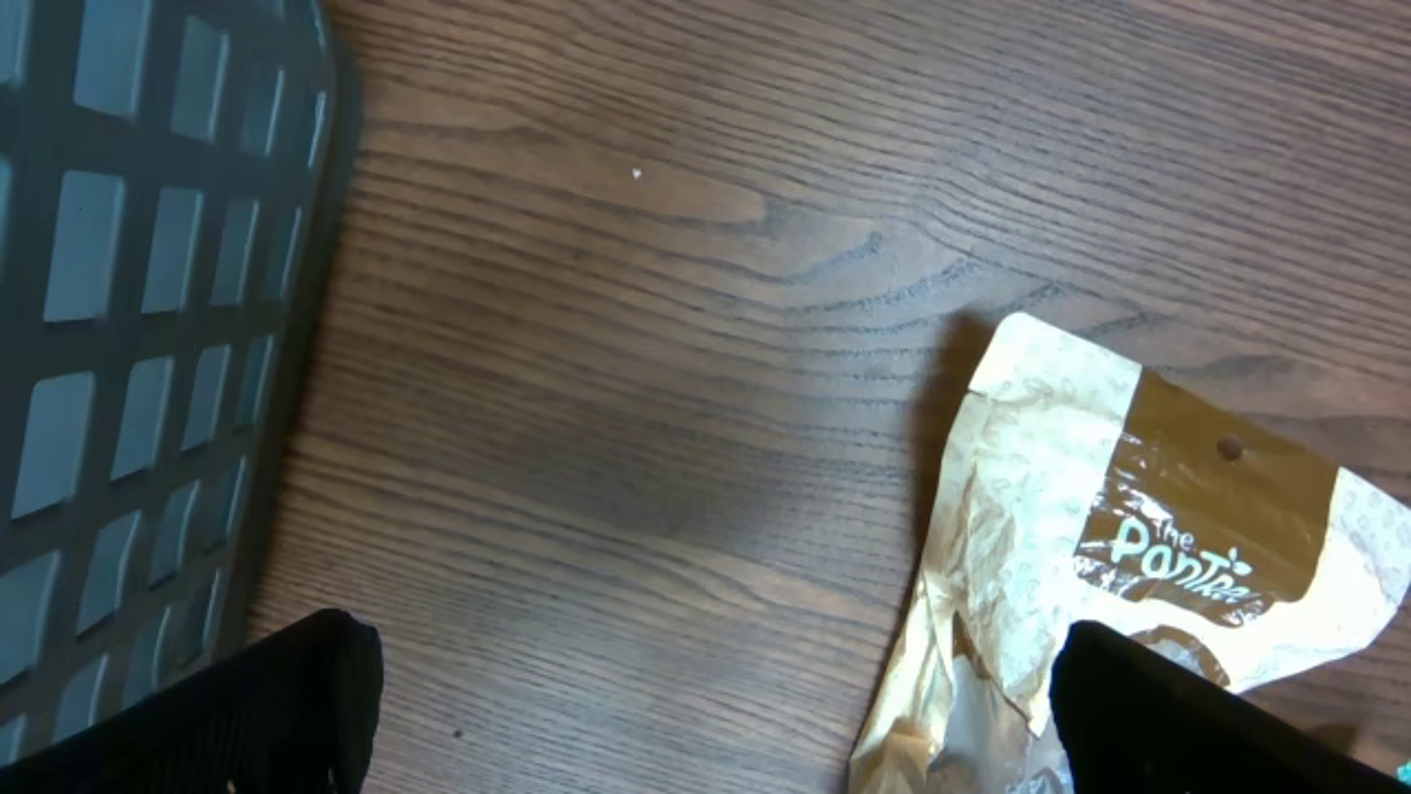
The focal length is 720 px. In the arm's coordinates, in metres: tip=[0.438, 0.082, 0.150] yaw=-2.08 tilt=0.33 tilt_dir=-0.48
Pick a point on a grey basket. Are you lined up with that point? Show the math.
Grey basket: at (179, 100)
Where the gripper would land: (709, 439)
Offset right in the picture: about -0.102 m
Offset up in the picture: about 0.085 m
Picture right, in the arm's axes = (cos(yaw), sin(yaw)) = (cos(-2.08), sin(-2.08)) = (-0.487, -0.873)
Picture up, in the arm's axes = (-sin(yaw), cos(yaw)) = (0.873, -0.487)
Move = offset right * picture right + offset up * picture up = -0.102 * (-0.487, -0.873) + 0.085 * (0.873, -0.487) = (0.124, 0.048) m
Target = tip + move = (0.438, 0.082) + (0.124, 0.048) = (0.562, 0.130) m
Distance to move = sqrt(0.124^2 + 0.048^2) = 0.133 m
Lined up (within 0.02 m)? 0.133 >= 0.02, so no
